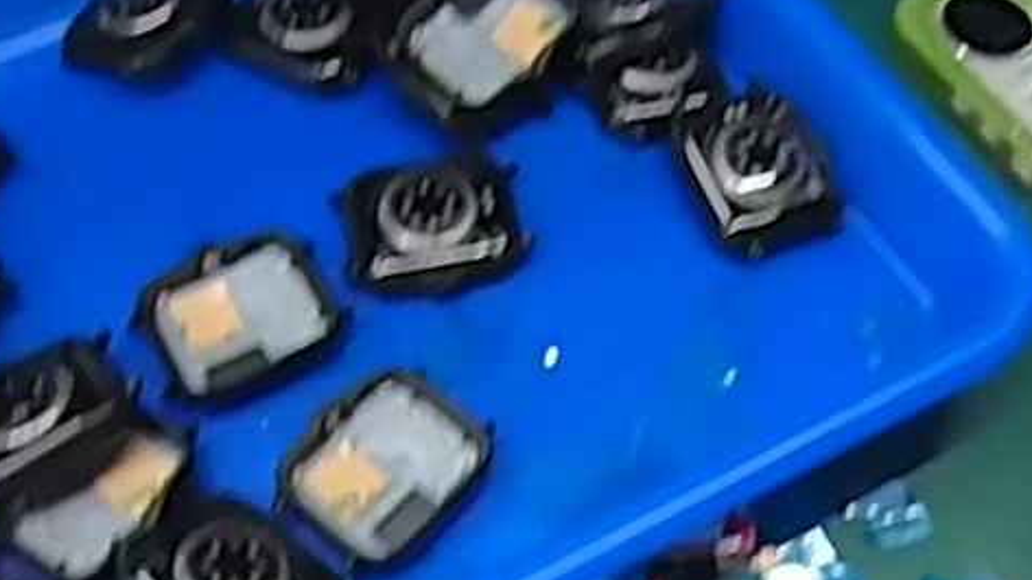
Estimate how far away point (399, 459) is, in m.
0.309
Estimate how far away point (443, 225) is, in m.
0.336
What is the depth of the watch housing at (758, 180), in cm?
34.9
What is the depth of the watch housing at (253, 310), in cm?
32.9
